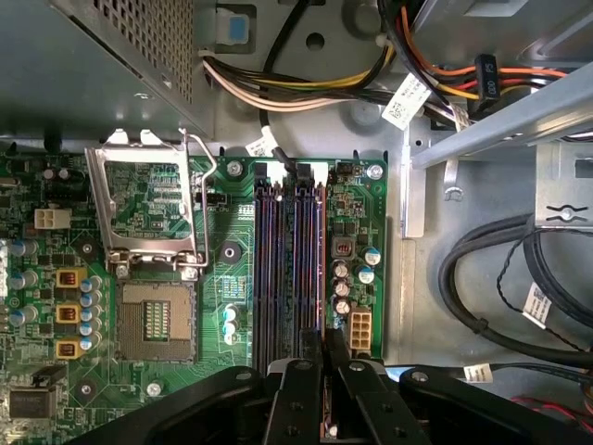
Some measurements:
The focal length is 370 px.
the camera and the ram at pixel (321, 269) more than 13 cm apart? True or false? Answer: True
What's the z-distance of the point at (87, 306) from the camera? Answer: Approx. 18.4 cm
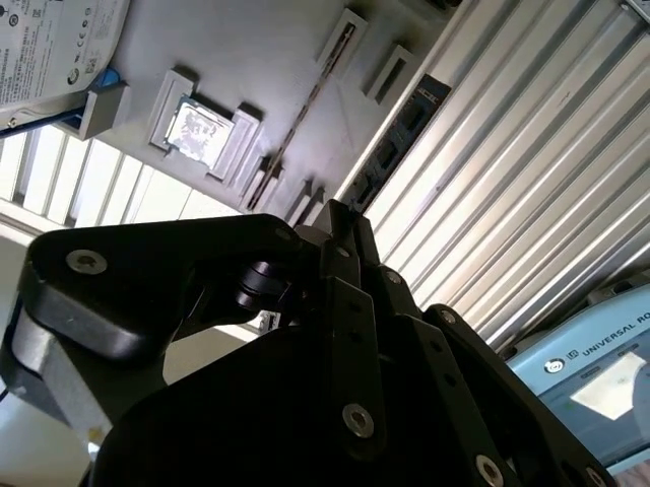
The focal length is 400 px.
the camera and the ram at pixel (305, 107) more than 37 cm apart? True or false? Answer: False
What's the z-distance of the point at (339, 241) from the camera? Answer: Approx. 12.2 cm
